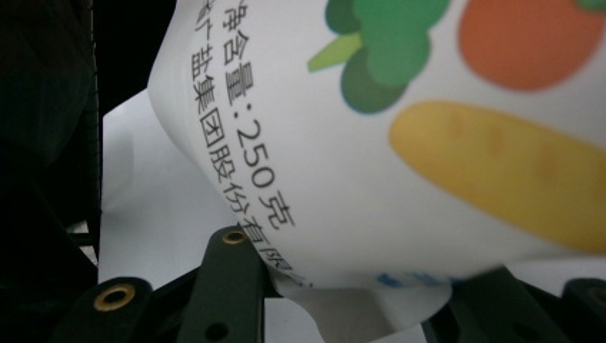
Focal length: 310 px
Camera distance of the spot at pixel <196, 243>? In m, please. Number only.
0.180

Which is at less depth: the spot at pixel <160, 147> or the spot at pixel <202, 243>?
spot at pixel <202, 243>

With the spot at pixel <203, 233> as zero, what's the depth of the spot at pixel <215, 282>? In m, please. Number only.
-0.117

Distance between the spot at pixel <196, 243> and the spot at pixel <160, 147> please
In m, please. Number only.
0.122

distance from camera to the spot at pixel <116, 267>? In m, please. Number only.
0.193

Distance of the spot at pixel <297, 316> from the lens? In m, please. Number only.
0.131

